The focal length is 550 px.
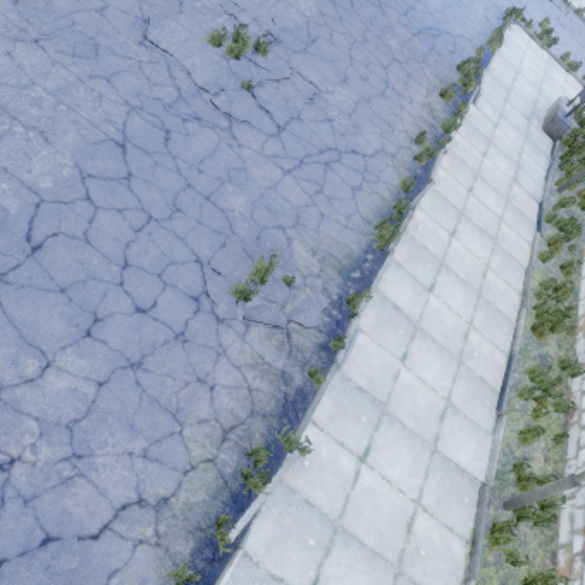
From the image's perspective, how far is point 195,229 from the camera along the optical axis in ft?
26.8

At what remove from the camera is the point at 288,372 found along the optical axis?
7.62 meters

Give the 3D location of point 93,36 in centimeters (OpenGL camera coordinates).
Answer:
(-327, 416, -929)

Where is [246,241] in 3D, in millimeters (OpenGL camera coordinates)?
(-705, 756, -8496)

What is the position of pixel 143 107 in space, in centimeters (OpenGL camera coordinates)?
(-239, 294, -900)

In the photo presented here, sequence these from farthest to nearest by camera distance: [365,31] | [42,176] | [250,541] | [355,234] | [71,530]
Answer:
[365,31] > [355,234] > [42,176] > [250,541] > [71,530]

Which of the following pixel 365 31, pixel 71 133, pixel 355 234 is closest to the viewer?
pixel 71 133

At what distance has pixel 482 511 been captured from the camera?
787cm

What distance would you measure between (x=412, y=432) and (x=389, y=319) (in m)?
2.00

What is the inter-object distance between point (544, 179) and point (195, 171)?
11.1m

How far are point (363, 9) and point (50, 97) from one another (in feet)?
34.0

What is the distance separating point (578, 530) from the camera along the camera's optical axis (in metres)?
8.33

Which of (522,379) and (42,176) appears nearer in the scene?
(42,176)

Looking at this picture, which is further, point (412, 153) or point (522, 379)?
point (412, 153)

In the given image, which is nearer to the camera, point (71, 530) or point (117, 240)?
point (71, 530)

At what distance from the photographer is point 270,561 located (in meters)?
6.07

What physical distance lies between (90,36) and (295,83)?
412cm

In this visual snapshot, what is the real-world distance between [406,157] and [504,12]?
1376 cm

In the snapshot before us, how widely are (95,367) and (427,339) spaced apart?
562 centimetres

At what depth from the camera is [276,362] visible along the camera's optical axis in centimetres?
762

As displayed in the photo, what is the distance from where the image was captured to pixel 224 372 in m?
7.11

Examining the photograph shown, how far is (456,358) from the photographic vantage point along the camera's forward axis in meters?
9.64

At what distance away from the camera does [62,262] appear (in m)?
6.79
